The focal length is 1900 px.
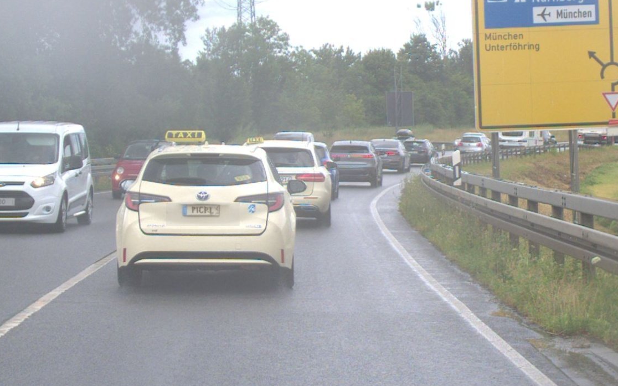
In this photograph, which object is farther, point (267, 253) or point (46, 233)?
point (46, 233)

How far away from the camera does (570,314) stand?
1577 centimetres

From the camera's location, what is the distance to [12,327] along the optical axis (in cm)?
1489

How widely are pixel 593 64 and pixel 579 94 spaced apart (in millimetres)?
666

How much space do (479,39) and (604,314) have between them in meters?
23.9

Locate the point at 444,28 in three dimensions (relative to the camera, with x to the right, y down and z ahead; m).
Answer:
(2.76, -3.33, 38.71)

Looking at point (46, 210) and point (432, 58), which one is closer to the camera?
point (46, 210)

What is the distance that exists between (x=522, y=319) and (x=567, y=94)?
23.1 metres

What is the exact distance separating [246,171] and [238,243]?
888 millimetres

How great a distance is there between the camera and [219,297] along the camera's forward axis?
58.9 feet

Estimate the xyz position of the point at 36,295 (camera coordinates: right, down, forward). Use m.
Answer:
(-2.55, 0.95, 17.71)

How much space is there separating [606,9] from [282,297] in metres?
21.8

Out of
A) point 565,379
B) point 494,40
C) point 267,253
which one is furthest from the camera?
point 494,40

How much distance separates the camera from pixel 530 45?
38.6 meters

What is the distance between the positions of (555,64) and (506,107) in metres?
1.31

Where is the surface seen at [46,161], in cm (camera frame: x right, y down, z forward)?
(-424, -49, 3058)

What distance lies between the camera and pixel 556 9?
1516 inches

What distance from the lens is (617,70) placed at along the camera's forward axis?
3851cm

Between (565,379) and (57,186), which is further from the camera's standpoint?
(57,186)

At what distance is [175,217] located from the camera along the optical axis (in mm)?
17784

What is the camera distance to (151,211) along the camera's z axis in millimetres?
17780

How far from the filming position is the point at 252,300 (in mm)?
17469

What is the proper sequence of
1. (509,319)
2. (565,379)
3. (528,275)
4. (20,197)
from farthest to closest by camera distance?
(20,197) > (528,275) > (509,319) > (565,379)
